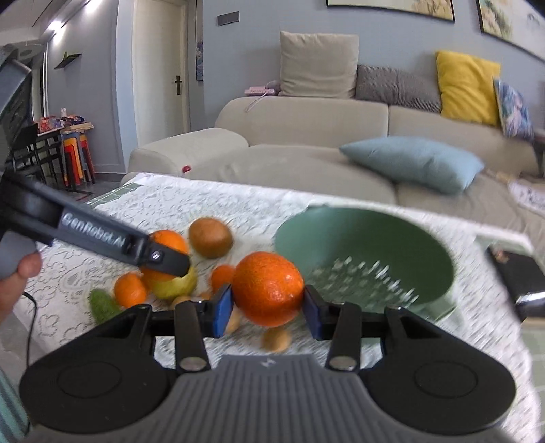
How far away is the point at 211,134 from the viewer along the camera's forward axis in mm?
1210

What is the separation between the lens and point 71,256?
369mm

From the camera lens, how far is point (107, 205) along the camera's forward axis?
22.50 inches

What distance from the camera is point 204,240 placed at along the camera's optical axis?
344mm

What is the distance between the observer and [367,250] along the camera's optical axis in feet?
1.091

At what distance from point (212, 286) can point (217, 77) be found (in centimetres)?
169.6

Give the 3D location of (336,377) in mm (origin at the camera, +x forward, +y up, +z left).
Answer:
(48, -33, -15)

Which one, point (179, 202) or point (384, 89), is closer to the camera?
point (179, 202)

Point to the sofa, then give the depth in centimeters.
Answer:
[307, 136], 125.3 centimeters

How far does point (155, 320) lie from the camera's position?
3.26 inches

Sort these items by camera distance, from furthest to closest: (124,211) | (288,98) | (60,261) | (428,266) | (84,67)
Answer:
(84,67) → (288,98) → (124,211) → (60,261) → (428,266)

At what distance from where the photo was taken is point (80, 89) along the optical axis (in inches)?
77.69

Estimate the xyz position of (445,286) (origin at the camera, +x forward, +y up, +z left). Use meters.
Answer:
(0.192, -0.052, -0.164)

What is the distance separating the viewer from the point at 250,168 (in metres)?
0.812

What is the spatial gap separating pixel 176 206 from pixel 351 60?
123.5 centimetres

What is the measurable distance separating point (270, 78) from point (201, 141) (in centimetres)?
69.1

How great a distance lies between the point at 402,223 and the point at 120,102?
2552 mm

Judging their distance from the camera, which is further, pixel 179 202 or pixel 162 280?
pixel 179 202
